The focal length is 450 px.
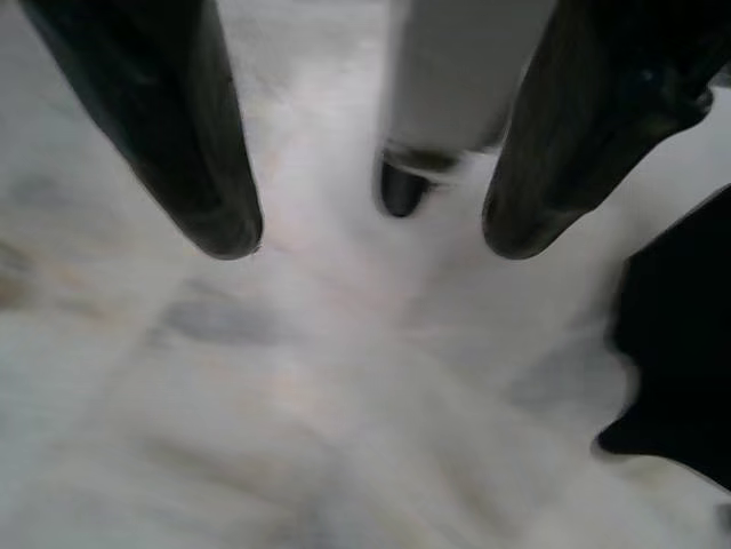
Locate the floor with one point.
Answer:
[286, 400]

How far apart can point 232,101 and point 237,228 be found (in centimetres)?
2.4

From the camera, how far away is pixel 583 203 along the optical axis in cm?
7.3

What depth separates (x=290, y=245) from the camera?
60.2cm

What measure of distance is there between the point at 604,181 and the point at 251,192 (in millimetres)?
64

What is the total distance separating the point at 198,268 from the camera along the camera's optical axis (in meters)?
0.61

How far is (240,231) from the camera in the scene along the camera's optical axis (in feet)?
0.30

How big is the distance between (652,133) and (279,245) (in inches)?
22.05

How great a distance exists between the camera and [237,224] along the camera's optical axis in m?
0.09

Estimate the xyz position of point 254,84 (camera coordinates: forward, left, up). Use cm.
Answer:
(60.4, 14.9, 26.3)

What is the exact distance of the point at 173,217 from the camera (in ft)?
0.26

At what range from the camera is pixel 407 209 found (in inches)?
23.19

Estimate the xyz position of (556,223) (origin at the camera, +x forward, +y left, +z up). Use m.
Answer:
(0.083, -0.035, 0.011)

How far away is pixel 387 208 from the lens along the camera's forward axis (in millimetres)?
593
